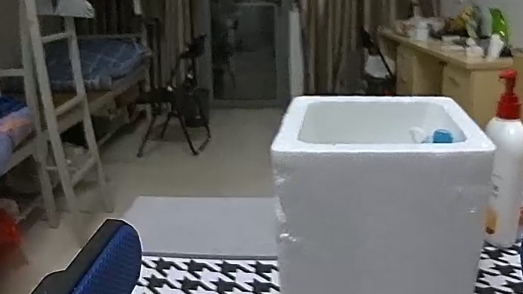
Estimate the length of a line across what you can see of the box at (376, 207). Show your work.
Actual size ≈ 16.3 cm
Edge pixels: (277, 207), (484, 207)
Size in pixels = 484 − 277 = 207 px
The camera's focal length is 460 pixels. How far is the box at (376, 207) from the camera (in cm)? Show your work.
Depth = focal length × actual size ÷ size in pixels = 460 × 16.3 ÷ 207 = 36.2 cm
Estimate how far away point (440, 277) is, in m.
0.359
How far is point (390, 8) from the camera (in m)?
3.944
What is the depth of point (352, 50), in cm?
369.9
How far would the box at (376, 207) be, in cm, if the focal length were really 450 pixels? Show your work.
Depth = focal length × actual size ÷ size in pixels = 450 × 16.3 ÷ 207 = 35.4 cm
